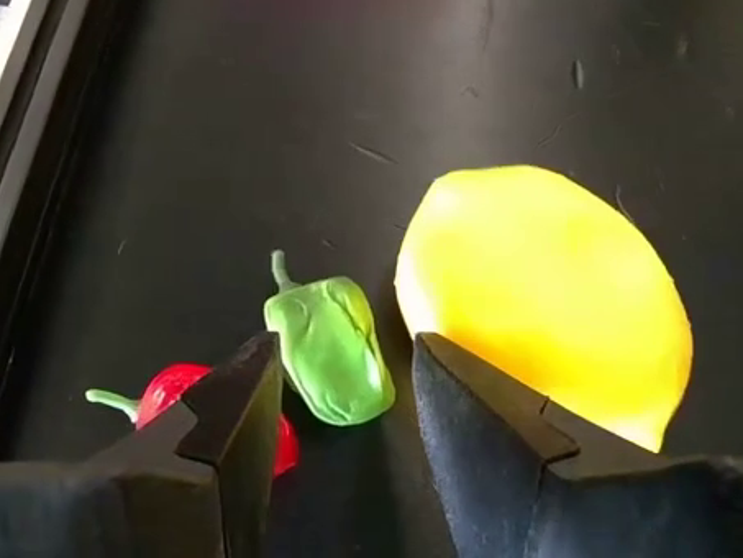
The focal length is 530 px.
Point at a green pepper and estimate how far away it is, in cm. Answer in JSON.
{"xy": [319, 312], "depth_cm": 12.3}
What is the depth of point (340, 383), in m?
0.121
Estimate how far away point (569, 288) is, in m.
0.105
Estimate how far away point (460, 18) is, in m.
0.174
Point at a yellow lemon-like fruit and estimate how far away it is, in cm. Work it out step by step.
Location: (533, 278)
Edges: (414, 219), (691, 355)
Span in the image = sqrt((691 - 414)**2 + (355 - 219)**2) = 309 px
Actual span ~ 6.1 cm
Depth = focal length * actual span / span in the image = 530 * 6.1 / 309 = 10.5 cm
